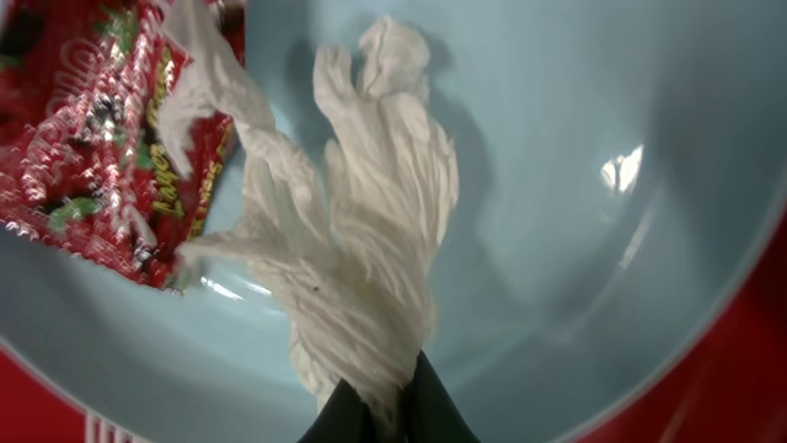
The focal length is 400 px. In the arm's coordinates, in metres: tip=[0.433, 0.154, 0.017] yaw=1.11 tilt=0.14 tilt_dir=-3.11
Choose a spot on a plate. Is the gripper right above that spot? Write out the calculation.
Plate: pixel (610, 99)
Spot straight below the gripper: (392, 330)
Gap right in the image: about 0.046 m
Gap up in the image: about 0.061 m
Image right, in the arm's axes = (cos(yaw), sin(yaw)) = (cos(1.11), sin(1.11)) = (0.445, 0.896)
Image up, in the arm's axes = (-sin(yaw), cos(yaw)) = (-0.896, 0.445)
Move = gap right * image right + gap up * image up = 0.046 * (0.445, 0.896) + 0.061 * (-0.896, 0.445) = (-0.034, 0.068) m
Goal = tip + move = (0.433, 0.154) + (-0.034, 0.068) = (0.399, 0.222) m
Distance to move = sqrt((-0.034)^2 + 0.068^2) = 0.076 m
Lined up (within 0.02 m)? 0.076 >= 0.02, so no
